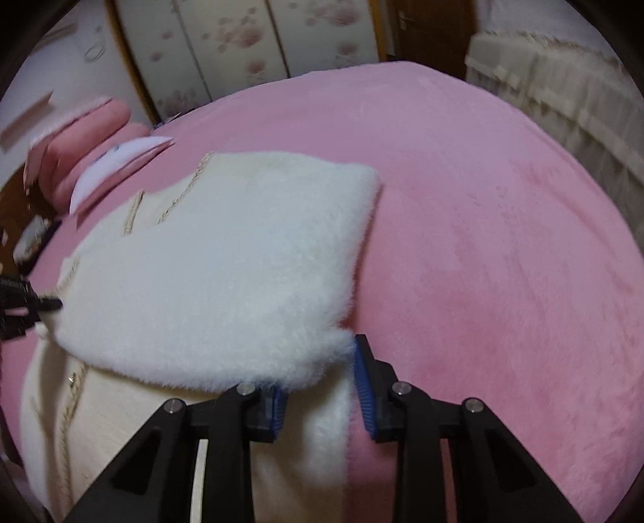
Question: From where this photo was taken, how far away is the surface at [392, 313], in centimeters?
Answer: Maybe 14.5 cm.

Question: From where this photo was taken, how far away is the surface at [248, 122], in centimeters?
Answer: Maybe 48.0 cm.

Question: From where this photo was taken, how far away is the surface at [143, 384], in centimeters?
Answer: Maybe 13.8 cm.

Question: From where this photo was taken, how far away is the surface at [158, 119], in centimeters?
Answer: Maybe 168.2 cm.

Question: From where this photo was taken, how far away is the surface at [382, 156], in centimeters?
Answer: Maybe 24.8 cm.

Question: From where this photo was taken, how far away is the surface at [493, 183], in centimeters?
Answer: Maybe 18.9 cm.

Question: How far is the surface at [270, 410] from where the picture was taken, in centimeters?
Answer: That's 7.5 cm.

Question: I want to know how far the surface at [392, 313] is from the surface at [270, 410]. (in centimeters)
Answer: Around 9.5 cm.

